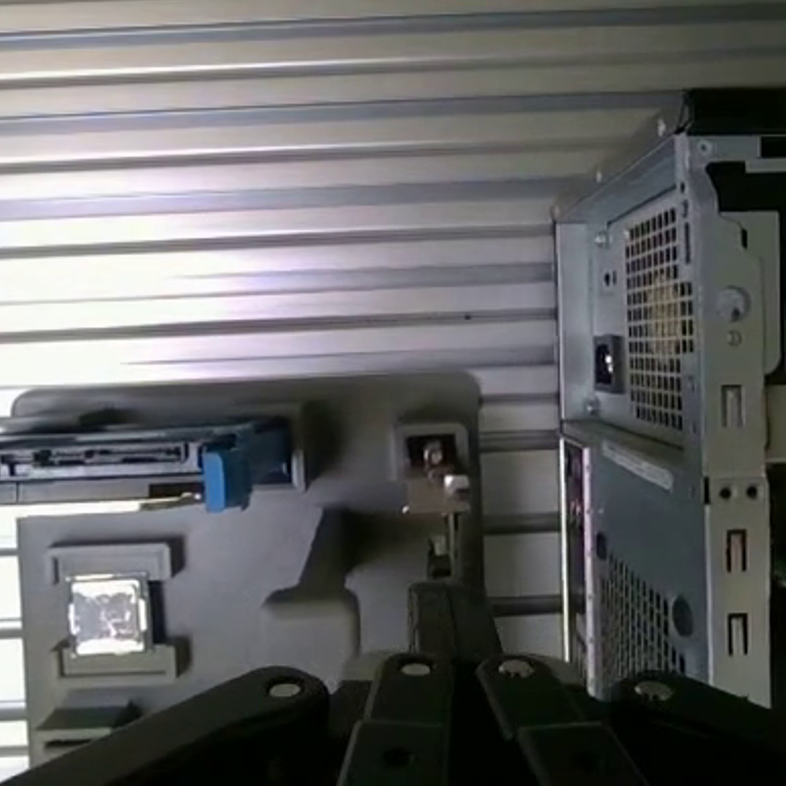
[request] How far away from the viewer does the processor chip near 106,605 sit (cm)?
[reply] 36.0 cm
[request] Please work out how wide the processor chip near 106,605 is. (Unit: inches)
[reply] 1.4 in
